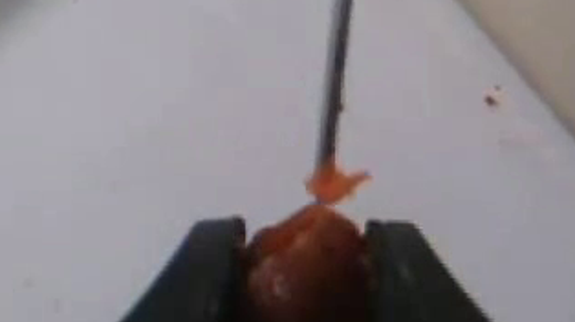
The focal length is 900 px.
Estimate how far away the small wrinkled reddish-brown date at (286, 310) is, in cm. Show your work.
Physical size ≈ 1.6 cm
Opposite edges: (240, 310), (368, 310)
Size in the image = 368 - 240 = 128 px
Depth = focal length × physical size / size in the image = 900 × 1.6 / 128 = 11.2 cm
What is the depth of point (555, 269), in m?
0.187
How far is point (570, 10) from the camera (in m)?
0.185
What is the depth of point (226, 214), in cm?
19.1
